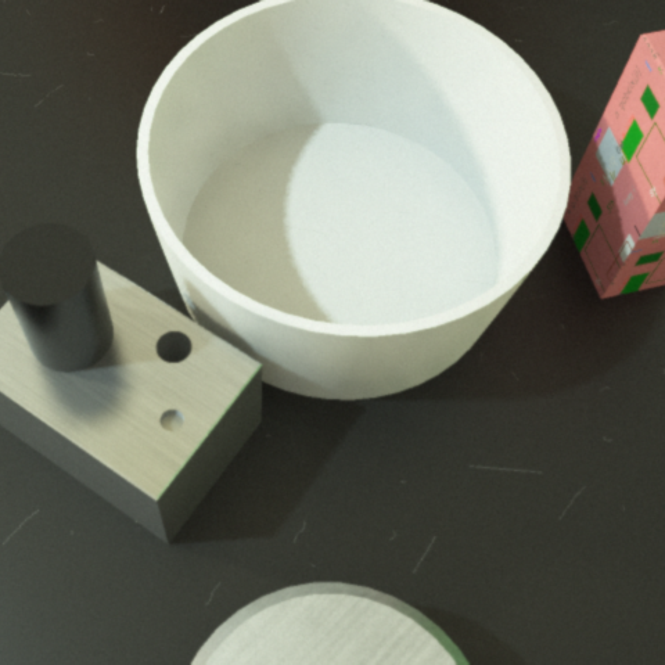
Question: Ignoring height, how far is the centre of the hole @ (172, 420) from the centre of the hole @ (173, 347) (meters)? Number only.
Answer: 0.023

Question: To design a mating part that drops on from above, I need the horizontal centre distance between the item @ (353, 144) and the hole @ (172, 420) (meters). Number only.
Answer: 0.100

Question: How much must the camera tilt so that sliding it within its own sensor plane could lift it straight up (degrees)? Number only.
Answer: 62

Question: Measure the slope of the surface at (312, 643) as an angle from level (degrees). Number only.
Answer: 0

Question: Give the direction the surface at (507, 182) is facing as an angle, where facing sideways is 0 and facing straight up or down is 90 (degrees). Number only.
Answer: 7

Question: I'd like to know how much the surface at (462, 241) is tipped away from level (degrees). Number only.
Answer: 0

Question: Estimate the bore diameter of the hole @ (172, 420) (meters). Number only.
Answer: 0.007

